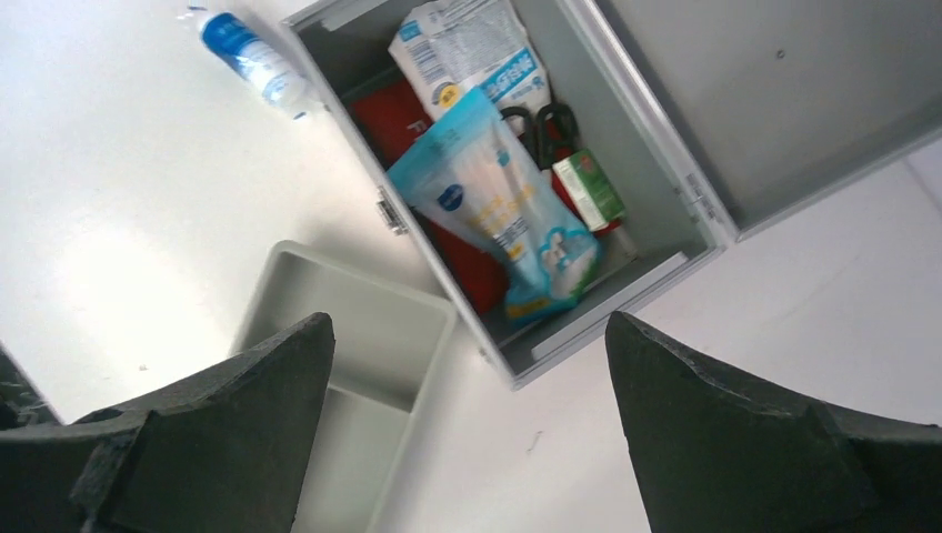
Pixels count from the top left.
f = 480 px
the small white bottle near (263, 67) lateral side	Left
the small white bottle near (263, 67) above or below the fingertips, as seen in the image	Above
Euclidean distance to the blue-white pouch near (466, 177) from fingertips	0.202 m
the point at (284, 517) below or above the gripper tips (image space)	Below
